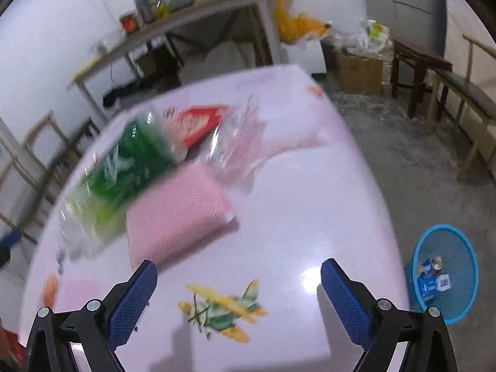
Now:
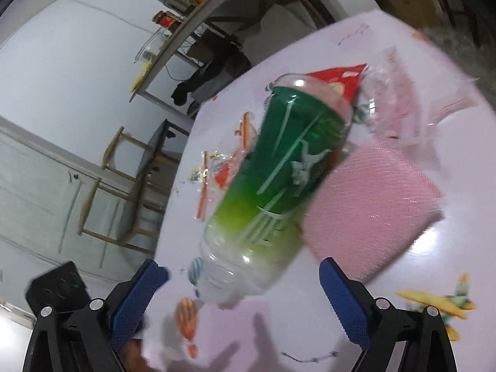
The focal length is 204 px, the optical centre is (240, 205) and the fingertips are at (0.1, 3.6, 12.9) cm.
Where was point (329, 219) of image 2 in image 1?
[142, 214]
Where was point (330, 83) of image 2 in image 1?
[199, 117]
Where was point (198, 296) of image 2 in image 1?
[60, 273]
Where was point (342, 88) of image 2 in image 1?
[206, 122]
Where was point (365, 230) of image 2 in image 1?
[161, 226]
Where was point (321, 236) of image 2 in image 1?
[133, 225]
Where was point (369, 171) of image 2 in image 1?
[182, 186]
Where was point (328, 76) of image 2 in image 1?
[204, 111]
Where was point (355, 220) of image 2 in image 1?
[156, 217]
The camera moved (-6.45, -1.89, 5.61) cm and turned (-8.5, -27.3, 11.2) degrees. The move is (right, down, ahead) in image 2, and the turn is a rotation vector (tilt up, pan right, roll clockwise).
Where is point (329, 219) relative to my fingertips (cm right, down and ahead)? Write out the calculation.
Match in image 1: (142, 214)
Lens distortion: too large to triangulate
Depth ≈ 14.1 cm
Right of the camera ≈ 6.7 cm
Down from the camera ≈ 1.0 cm
Offset = (right, down, depth) - fingertips = (6.7, 1.0, 14.1) - (0.1, 3.6, 12.9) = (6.6, -2.6, 1.2) cm
Between the fingers? no
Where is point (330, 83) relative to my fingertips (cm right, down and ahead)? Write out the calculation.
Match in image 1: (199, 117)
Lens distortion: too large to triangulate
Depth ≈ 18.5 cm
Right of the camera ≈ 10.4 cm
Down from the camera ≈ -13.9 cm
Offset = (right, down, depth) - fingertips = (10.4, -13.9, 18.5) - (0.1, 3.6, 12.9) = (10.3, -17.5, 5.6) cm
Between the fingers? no
